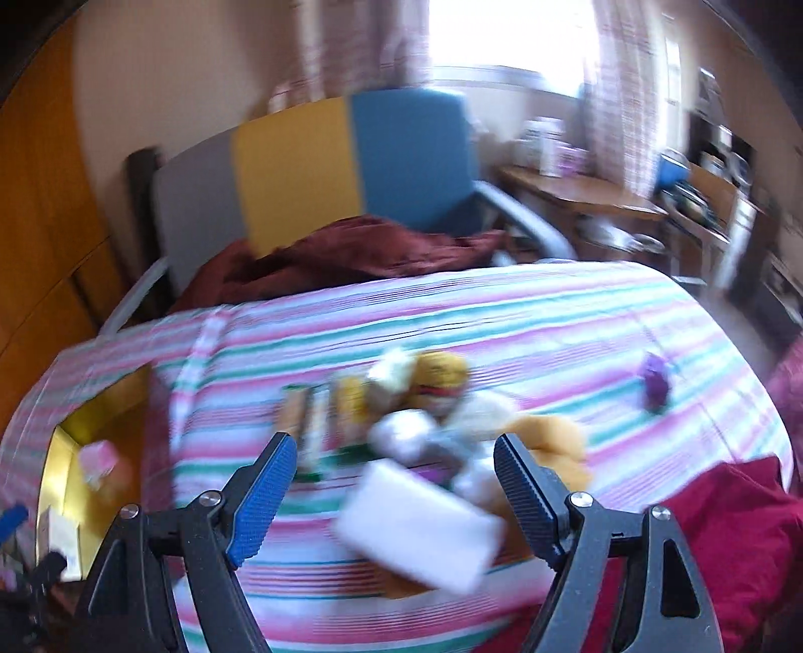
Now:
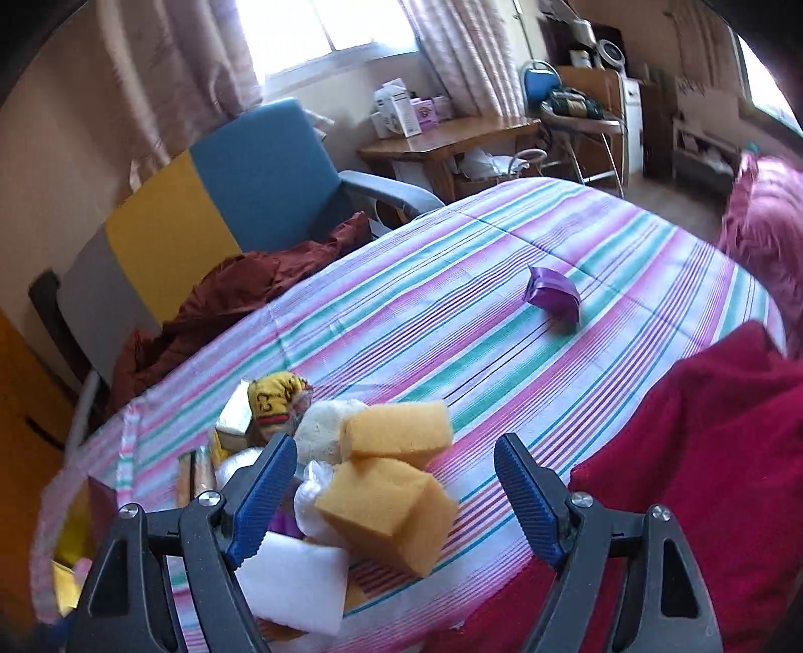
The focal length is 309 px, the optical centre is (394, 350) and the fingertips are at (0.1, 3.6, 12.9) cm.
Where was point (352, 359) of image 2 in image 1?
[497, 364]
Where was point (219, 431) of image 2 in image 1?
[374, 380]
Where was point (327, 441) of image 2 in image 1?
[494, 427]
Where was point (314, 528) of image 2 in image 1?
[485, 495]
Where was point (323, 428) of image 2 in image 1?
[490, 416]
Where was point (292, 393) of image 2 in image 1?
[462, 376]
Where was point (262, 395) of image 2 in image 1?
[439, 367]
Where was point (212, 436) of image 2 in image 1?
[338, 381]
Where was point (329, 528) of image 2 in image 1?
[499, 500]
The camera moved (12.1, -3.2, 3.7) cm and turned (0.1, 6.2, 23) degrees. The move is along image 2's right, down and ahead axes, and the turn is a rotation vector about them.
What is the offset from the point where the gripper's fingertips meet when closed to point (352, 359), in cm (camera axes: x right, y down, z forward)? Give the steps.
Match in image 1: (497, 364)
Lens distortion: small
With the camera's turn undone = (497, 364) rotated by (-0.1, -6.2, -23) degrees = (459, 330)
Shift in x = 459 - 352 = 107 px
Pixels from centre = 459 - 394 = 65 px
Depth = (focal length × move right - pixels from centre × move ahead) / shift = (309 × 12.1 - 65 × 3.7) / 107 = (3738.9 - 240.5) / 107 = 3498.4 / 107 = 32.7 cm
Right of the camera = (x - centre x) × depth / focal length = (352 - 394) × 32.7 / 309 = -4.4 cm
Down from the camera = (y - centre y) × depth / focal length = (359 - 350) × 32.7 / 309 = 1.0 cm
From the fingertips = (right, down, depth) - fingertips = (-4.4, 1.0, 32.7) - (0.1, 3.6, 12.9) = (-4.5, -2.6, 19.8) cm
Between the fingers? no
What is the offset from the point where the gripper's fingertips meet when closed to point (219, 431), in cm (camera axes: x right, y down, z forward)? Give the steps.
Match in image 1: (374, 380)
Lens distortion: too large to triangulate
Estimated depth ≈ 23.8 cm
Right of the camera ≈ -15.6 cm
Down from the camera ≈ 7.2 cm
From the fingertips = (right, down, depth) - fingertips = (-15.6, 7.2, 23.8) - (0.1, 3.6, 12.9) = (-15.7, 3.6, 10.9) cm
Between the fingers? no
